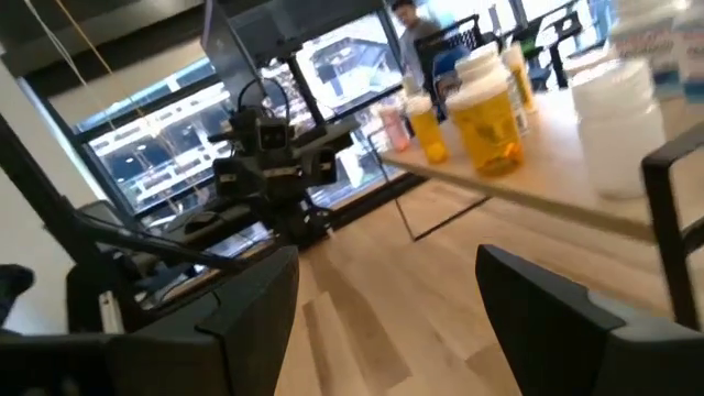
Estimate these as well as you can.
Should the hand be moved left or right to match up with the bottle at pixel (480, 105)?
Right

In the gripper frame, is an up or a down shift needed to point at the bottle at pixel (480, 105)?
Up

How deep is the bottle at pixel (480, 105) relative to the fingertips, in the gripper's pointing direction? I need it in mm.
172mm

